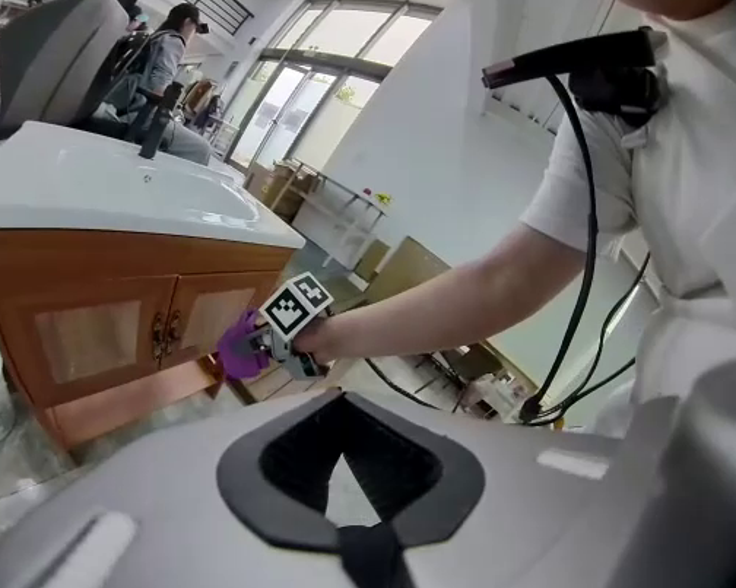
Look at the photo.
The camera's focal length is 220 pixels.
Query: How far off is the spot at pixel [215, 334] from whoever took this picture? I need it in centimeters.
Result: Approx. 48.9 cm
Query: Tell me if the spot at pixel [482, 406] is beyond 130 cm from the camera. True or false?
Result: True
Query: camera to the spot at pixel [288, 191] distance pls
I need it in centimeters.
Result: Approx. 236.7 cm
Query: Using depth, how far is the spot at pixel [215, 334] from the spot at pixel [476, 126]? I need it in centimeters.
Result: Approx. 314.5 cm
